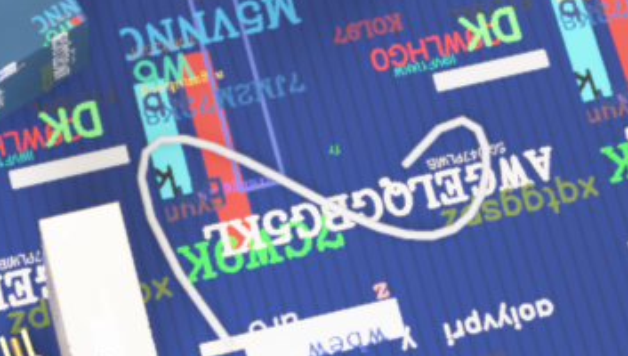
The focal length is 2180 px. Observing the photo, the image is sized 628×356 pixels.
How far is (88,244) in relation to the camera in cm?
107.8

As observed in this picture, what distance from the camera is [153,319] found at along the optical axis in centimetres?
124.0

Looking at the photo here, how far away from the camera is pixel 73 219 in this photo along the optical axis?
1.081 m

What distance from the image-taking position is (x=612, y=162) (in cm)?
129.2

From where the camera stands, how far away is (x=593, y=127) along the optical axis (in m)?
1.297

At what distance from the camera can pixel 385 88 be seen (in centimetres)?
129.1

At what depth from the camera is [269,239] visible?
1259mm

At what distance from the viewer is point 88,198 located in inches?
49.45
